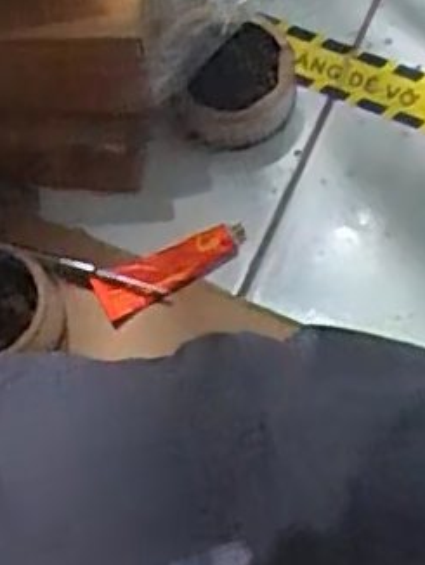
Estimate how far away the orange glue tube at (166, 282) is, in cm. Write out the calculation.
Endpoints: (100, 308), (239, 227)
Real span ≈ 11.4 cm
Span in pixels = √((239 − 100)² + (308 − 227)²) = 161 px
Focal length ≈ 1030 px
Depth = focal length × real span ÷ span in pixels = 1030 × 11.4 ÷ 161 = 72.9 cm
